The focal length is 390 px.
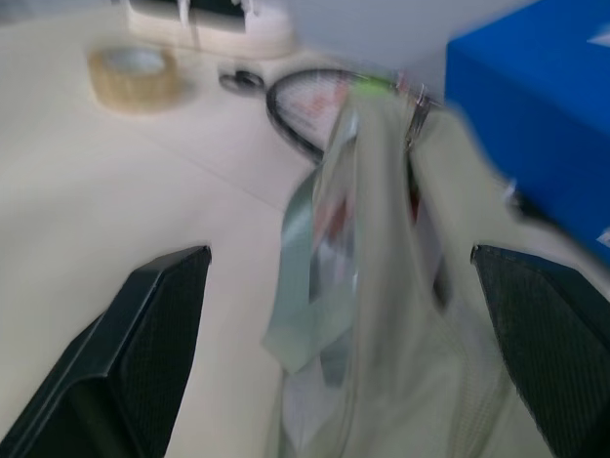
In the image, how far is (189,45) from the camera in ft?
1.919

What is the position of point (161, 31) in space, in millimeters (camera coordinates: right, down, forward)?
(-214, -294, 568)

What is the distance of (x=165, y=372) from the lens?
0.232ft

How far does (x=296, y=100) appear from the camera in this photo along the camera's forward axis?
53.6cm

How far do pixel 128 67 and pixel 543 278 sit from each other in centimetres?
49.8

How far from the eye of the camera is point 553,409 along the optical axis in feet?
0.231

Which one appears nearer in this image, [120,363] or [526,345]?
[120,363]

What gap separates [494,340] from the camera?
0.103 m

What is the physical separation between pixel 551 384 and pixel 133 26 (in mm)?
675

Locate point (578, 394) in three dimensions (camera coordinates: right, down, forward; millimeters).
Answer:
(47, 28, 65)

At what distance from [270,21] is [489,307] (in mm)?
589

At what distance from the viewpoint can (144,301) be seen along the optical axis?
67 mm

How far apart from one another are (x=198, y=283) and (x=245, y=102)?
0.472 metres

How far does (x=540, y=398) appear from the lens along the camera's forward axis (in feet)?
0.243

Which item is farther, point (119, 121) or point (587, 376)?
point (119, 121)

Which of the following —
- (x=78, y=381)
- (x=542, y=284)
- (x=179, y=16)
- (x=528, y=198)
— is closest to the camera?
(x=78, y=381)

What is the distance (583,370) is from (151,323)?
0.074m

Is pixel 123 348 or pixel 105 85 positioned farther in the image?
pixel 105 85

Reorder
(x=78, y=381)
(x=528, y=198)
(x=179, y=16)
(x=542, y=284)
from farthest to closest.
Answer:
(x=179, y=16)
(x=528, y=198)
(x=542, y=284)
(x=78, y=381)

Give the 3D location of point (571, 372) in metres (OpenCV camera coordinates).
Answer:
(0.047, 0.025, 0.067)

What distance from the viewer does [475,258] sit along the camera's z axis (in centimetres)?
10.3

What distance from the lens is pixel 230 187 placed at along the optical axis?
401mm

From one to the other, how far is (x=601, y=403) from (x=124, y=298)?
83 millimetres
